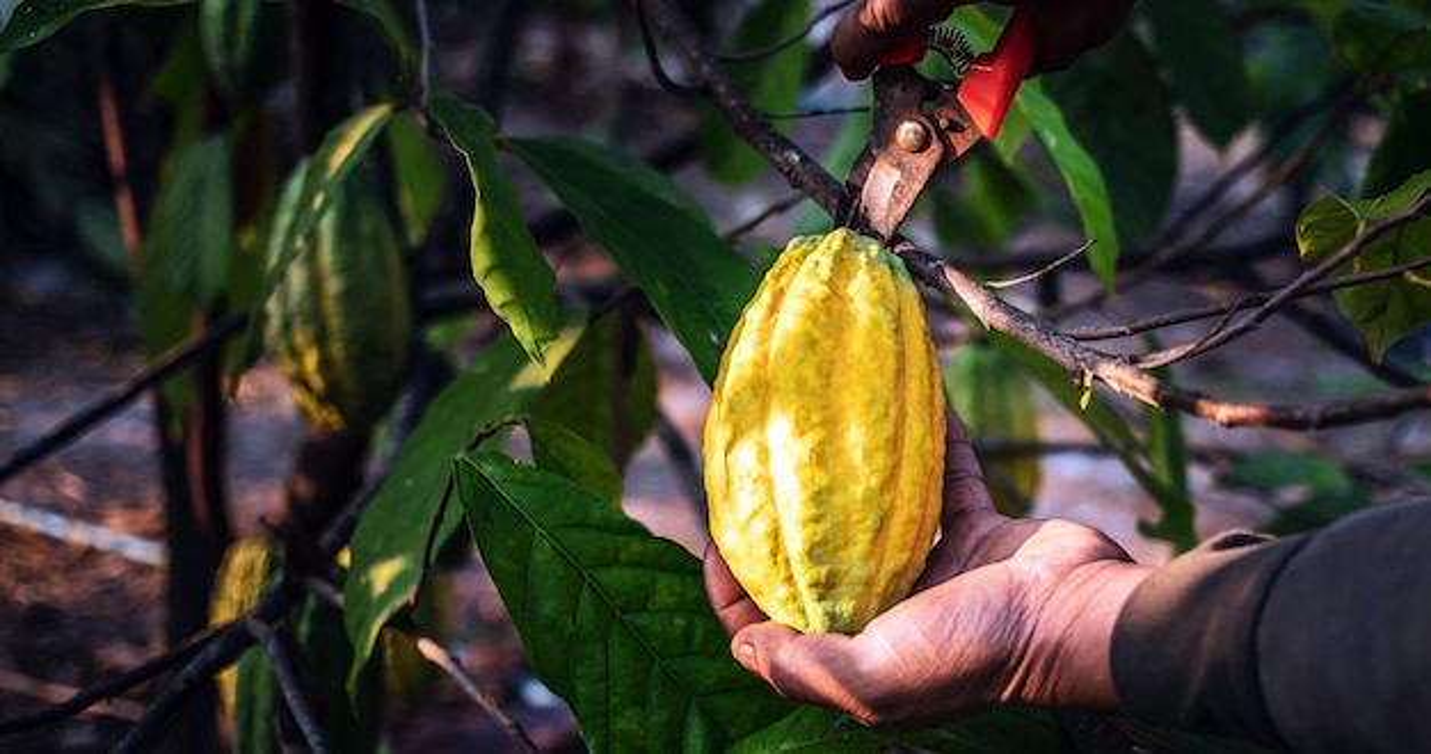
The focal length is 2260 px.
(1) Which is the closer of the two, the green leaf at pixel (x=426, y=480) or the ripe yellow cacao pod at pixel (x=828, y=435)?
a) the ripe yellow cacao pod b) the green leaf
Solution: a
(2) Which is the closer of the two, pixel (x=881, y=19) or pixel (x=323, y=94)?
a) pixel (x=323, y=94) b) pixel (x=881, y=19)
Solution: b
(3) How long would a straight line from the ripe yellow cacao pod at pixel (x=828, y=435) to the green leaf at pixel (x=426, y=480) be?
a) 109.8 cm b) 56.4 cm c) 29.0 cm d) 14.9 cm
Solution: c
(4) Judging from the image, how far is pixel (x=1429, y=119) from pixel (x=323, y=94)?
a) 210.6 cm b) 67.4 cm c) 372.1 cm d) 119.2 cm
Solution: b
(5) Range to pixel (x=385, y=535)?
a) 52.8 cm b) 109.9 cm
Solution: b
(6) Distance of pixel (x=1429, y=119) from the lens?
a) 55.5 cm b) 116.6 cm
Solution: b
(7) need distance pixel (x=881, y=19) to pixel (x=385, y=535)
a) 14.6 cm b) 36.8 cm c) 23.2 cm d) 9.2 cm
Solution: b
